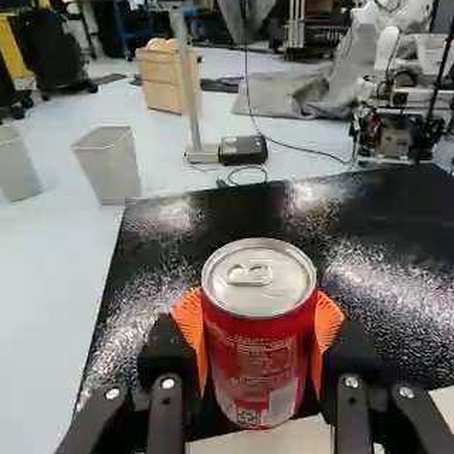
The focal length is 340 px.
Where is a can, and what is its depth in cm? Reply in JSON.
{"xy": [257, 280], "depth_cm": 16.2}
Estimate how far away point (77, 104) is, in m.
3.85
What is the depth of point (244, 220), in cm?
42.2
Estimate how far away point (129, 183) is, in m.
2.02
